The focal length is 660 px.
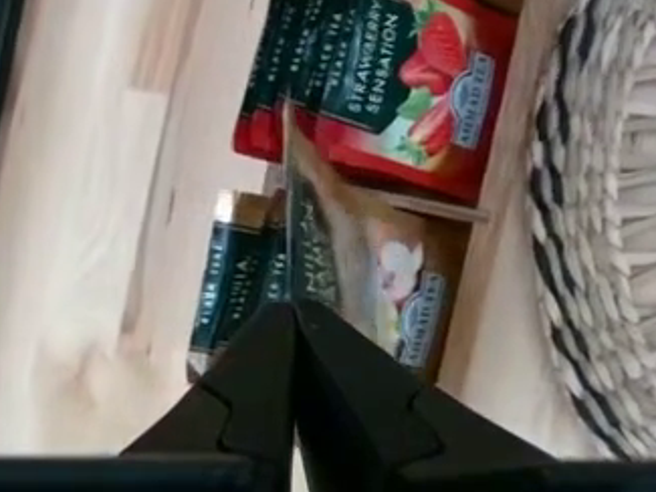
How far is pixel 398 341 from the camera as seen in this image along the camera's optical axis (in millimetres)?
210

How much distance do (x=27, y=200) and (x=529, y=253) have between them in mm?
226

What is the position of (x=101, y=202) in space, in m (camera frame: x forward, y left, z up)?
(0.291, 0.105, 0.020)

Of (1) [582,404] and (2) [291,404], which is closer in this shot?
(2) [291,404]

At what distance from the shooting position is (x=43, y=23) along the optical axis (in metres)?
0.30

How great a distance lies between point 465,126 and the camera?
0.731 feet

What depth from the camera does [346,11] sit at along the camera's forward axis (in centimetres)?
19.5

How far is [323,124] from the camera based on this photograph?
194mm

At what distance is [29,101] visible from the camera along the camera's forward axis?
0.30 meters

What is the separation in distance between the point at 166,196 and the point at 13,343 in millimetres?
109

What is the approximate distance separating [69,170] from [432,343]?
0.19 meters

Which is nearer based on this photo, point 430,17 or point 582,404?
point 430,17

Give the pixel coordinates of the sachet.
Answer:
(291, 224)

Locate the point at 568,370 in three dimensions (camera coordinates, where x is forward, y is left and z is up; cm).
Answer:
(24.2, -8.2, -4.3)

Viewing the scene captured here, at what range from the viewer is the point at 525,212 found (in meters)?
0.25

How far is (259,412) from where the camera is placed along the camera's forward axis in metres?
0.07

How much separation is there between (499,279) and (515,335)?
21mm

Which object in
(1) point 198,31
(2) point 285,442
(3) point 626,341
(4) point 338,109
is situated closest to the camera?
(2) point 285,442
